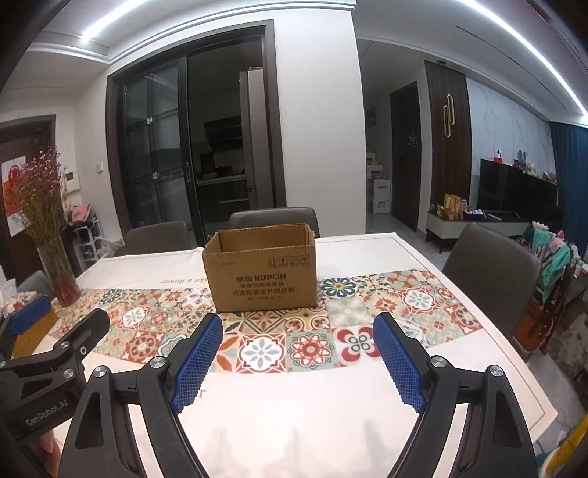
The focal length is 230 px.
**Question:** Please determine whether pixel (472, 268) is closer to the camera than the open cardboard box at (261, 270). Reply YES or NO.
**Answer:** NO

**Question:** How far away does the patterned tablecloth at (316, 346) sit from the point where this was shot, in m? Digits only.
**Answer:** 0.40

**Question:** Looking at this photo, what's the depth of pixel (436, 256), in m? Digits only.
**Answer:** 2.19

**Question:** Measure how far the open cardboard box at (261, 270) and the patterned tablecloth at (316, 346) are from each other. Measure in m. Digits only.
**Answer:** 0.18

**Question:** Can you tell if pixel (296, 123) is closer to the camera than pixel (440, 234)? Reply YES or NO.
**Answer:** YES

**Question:** which one is more distant pixel (400, 202) or pixel (239, 421)
**Answer:** pixel (400, 202)

**Question:** What's the depth to pixel (132, 153), in m? Digits only.
**Answer:** 1.47

**Question:** Please compute the straight-line distance between pixel (440, 234) and pixel (436, 256). Measure in m. Digits only.
**Answer:** 0.25

